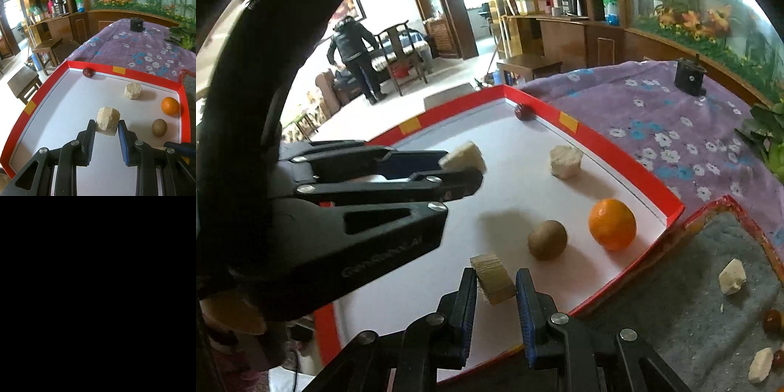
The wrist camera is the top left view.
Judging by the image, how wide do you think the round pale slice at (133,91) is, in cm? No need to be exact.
3cm

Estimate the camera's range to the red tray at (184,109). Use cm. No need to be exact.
14cm

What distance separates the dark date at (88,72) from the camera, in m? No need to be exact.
0.21m

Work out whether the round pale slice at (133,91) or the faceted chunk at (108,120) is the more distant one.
The round pale slice

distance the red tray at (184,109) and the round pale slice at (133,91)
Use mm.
97mm

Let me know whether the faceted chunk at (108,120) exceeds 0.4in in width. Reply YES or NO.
YES

